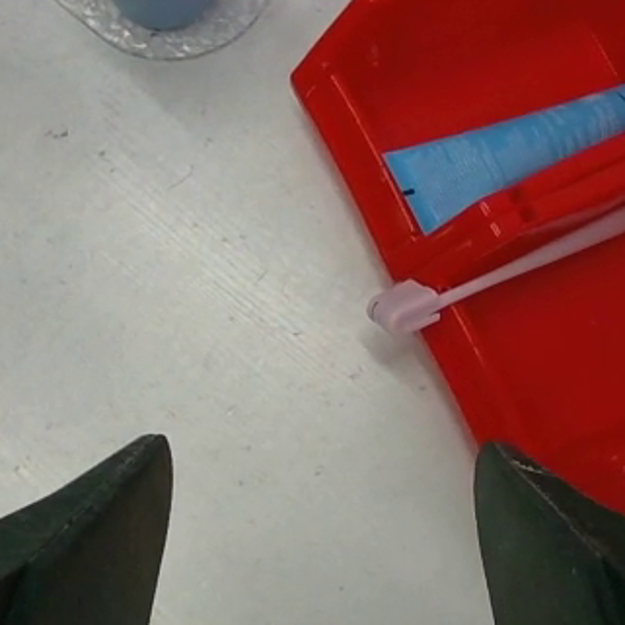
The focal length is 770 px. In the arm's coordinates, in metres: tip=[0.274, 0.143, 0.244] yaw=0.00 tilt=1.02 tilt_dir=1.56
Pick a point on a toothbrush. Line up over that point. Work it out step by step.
Toothbrush: at (405, 306)
Spot straight below the gripper: (317, 471)
Offset right in the image ≈ 0.039 m
Offset up in the image ≈ 0.072 m
Image right, in the arm's axes = (cos(yaw), sin(yaw)) = (cos(0.00), sin(0.00)) = (1.000, 0.000)
Image up, in the arm's axes = (-sin(yaw), cos(yaw)) = (0.000, 1.000)
Move = offset right × image right + offset up × image up = 0.039 × (1.000, 0.000) + 0.072 × (0.000, 1.000) = (0.039, 0.072) m
Target = tip + move = (0.274, 0.143) + (0.039, 0.072) = (0.313, 0.215) m
Distance to move = √(0.039² + 0.072²) = 0.082 m
Already lined up (within 0.02 m)? 0.082 ≥ 0.02, so no
